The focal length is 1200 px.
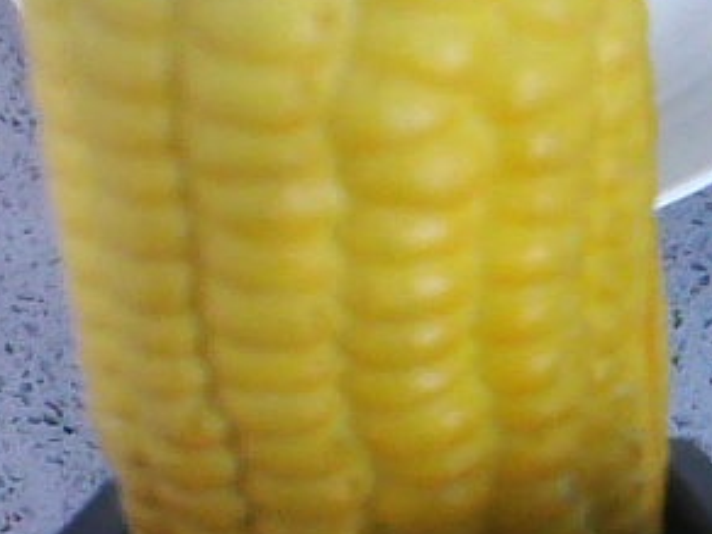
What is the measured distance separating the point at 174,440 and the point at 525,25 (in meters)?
0.038

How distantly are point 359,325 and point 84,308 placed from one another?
20 mm

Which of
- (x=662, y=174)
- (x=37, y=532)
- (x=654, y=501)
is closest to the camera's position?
(x=654, y=501)

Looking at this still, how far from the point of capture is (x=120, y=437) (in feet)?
0.296

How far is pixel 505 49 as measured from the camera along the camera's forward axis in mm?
74

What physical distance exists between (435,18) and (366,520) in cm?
3.7

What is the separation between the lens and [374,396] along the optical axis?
3.24 inches

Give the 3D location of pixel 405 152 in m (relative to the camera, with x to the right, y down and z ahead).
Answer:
(0.003, -0.007, 0.075)

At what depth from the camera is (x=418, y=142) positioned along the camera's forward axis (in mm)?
75

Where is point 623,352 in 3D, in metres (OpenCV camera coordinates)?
(0.020, 0.006, 0.089)

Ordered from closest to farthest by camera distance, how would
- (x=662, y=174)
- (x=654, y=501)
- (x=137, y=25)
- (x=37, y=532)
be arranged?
(x=137, y=25)
(x=654, y=501)
(x=662, y=174)
(x=37, y=532)

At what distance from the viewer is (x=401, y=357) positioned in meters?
0.081

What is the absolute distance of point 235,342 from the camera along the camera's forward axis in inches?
3.20

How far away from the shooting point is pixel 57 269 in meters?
0.259

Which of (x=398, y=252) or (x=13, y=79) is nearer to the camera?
(x=398, y=252)

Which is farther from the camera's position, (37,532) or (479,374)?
(37,532)

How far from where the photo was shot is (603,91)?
0.259ft

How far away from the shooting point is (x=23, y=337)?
0.259m

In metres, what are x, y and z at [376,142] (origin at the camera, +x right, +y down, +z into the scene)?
(0.001, -0.008, 0.074)

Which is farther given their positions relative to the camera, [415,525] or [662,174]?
[662,174]

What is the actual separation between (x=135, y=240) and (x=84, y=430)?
185mm

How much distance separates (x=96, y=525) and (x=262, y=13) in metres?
0.051

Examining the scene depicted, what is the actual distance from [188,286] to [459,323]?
0.018 m
